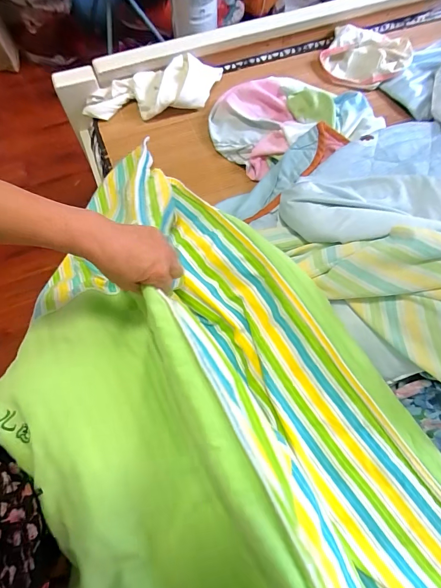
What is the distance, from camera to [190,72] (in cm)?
75.5

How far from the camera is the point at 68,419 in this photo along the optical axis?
1.325ft

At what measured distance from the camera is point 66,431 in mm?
398

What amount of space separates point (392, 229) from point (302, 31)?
2.201 feet

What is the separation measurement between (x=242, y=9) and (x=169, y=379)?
160.7 centimetres

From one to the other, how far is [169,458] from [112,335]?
18.5cm

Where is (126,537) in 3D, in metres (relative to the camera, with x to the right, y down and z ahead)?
(-0.108, 0.280, 0.377)

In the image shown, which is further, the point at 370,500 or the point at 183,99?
the point at 183,99

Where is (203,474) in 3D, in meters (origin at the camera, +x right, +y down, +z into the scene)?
(-0.022, 0.238, 0.433)

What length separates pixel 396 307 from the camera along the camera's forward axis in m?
0.473

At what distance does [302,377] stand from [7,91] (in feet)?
5.575

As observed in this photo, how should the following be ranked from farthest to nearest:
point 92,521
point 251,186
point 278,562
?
1. point 251,186
2. point 92,521
3. point 278,562

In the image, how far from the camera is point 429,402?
501 millimetres

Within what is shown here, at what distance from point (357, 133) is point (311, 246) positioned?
30.8cm

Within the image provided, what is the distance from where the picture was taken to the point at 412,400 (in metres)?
0.510

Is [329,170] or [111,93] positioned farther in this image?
[111,93]

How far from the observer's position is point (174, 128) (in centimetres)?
76.7

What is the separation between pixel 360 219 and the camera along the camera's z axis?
1.679 ft

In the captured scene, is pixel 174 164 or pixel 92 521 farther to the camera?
pixel 174 164

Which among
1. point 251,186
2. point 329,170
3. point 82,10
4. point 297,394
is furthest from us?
point 82,10

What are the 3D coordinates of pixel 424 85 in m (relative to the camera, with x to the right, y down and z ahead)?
(0.482, -0.493, 0.775)

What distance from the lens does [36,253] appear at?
42.40 inches

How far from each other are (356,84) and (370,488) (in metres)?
0.872
